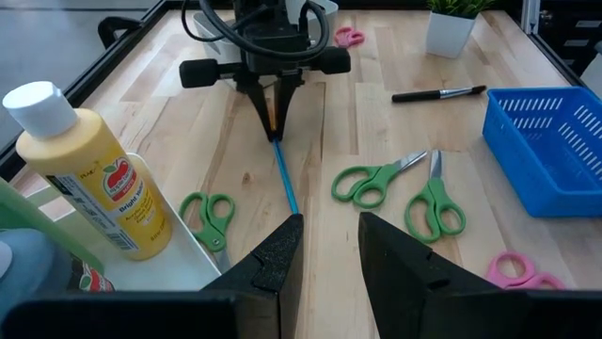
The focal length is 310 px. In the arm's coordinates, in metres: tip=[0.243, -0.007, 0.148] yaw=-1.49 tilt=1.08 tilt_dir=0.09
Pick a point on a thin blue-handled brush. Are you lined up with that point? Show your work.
Thin blue-handled brush: pixel (285, 177)
Spot straight below the gripper: below the image
Gap right in the image ≈ -0.035 m
Gap up in the image ≈ 0.163 m
Image right, in the arm's axes = (cos(yaw), sin(yaw)) = (cos(-1.49), sin(-1.49)) = (0.081, -0.997)
Image up, in the arm's axes = (-sin(yaw), cos(yaw)) = (0.997, 0.081)
Move = gap right · image right + gap up · image up = -0.035 · (0.081, -0.997) + 0.163 · (0.997, 0.081) = (0.160, 0.048) m
Target = tip + move = (0.243, -0.007) + (0.160, 0.048) = (0.403, 0.041) m
Distance to move = √(0.160² + 0.048²) = 0.167 m
Lined up (within 0.02 m)? 0.167 ≥ 0.02, so no
